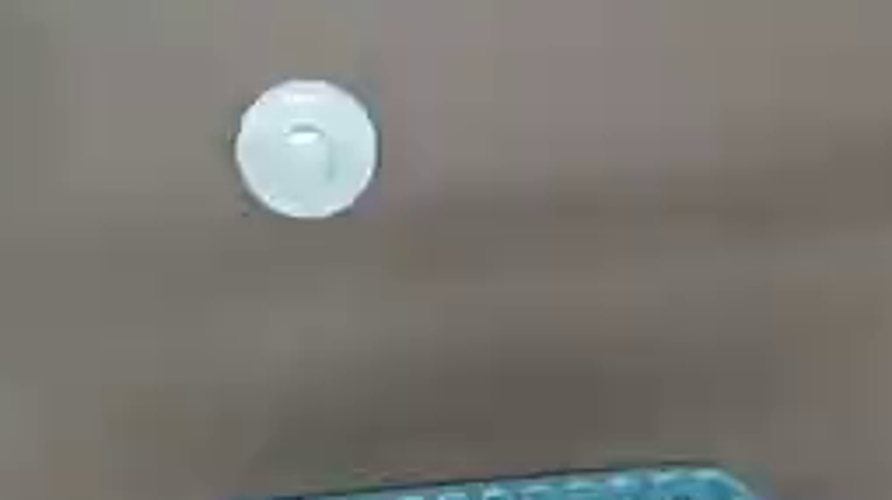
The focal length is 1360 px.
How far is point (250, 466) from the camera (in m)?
0.616
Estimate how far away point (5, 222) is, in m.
0.588
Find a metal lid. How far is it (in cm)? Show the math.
Position in the image: (306, 152)
Endpoints: (232, 150), (379, 150)
Apparent size = 379 - 232 = 147 px
True size ~ 6.3 cm
Depth = focal length * true size / apparent size = 1360 * 6.3 / 147 = 58.3 cm
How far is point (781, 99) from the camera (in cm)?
59.6
